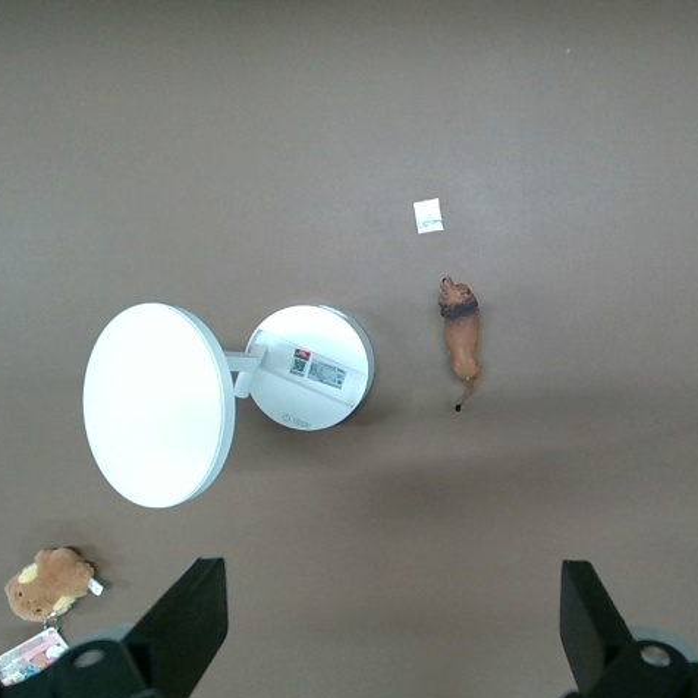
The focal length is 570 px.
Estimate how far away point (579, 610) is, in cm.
12.9
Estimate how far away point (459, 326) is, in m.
0.49
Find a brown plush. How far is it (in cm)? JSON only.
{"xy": [50, 585], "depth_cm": 56.8}
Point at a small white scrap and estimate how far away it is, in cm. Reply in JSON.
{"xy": [428, 213], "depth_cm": 53.6}
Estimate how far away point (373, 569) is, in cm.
58.3
